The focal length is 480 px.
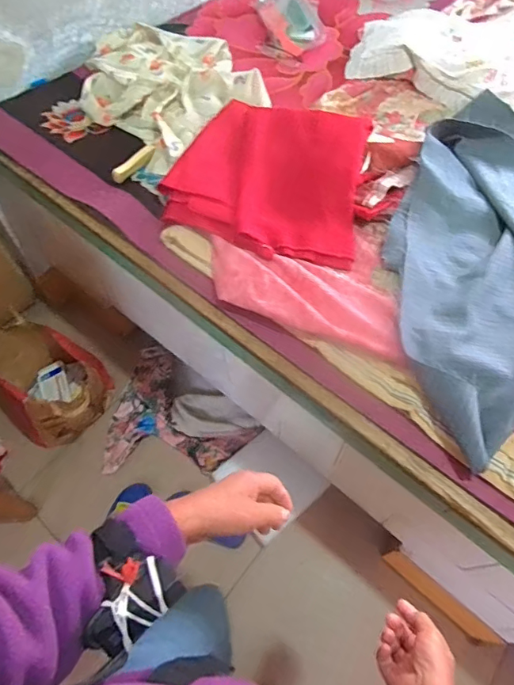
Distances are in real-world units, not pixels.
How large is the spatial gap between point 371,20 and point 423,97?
0.33 meters

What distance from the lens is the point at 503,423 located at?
2.191ft

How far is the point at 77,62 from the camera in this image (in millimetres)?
1163

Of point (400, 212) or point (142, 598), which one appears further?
point (400, 212)

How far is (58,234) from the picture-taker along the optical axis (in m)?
1.53

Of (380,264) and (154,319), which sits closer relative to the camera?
(380,264)

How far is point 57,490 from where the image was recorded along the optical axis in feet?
4.79

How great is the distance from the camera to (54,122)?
41.27 inches

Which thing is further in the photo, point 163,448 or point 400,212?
point 163,448

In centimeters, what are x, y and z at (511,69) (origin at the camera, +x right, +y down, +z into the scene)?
(63.9, -68.7, 109.2)

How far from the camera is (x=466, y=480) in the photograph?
2.278 ft

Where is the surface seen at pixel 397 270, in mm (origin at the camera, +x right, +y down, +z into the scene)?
(247, -128, 810)

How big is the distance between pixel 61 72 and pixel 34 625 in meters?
1.20

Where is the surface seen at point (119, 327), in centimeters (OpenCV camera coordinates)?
(-42.7, -5.6, 155.7)

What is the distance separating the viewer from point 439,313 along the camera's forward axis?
765 millimetres

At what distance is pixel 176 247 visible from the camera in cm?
88.8

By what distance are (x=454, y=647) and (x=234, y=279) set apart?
3.612 feet

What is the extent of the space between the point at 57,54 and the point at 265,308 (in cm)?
86.7

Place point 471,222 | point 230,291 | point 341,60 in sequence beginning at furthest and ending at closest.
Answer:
1. point 341,60
2. point 471,222
3. point 230,291

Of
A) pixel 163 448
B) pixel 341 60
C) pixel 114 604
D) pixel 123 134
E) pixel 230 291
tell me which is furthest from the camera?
pixel 163 448

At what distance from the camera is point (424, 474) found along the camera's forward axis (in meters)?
0.72

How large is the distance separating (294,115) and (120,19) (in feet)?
1.90

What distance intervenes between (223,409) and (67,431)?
424mm
